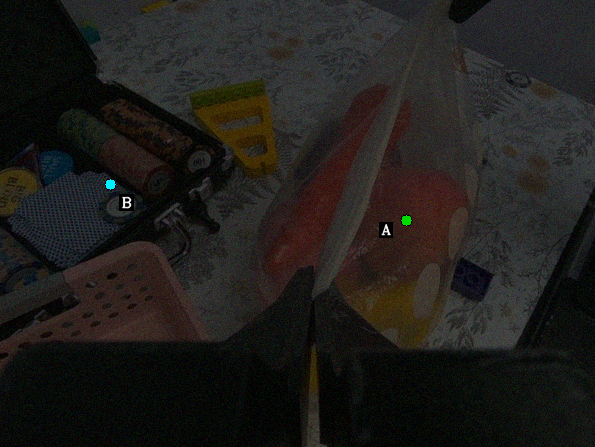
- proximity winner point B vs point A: point A
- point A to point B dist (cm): 32.3
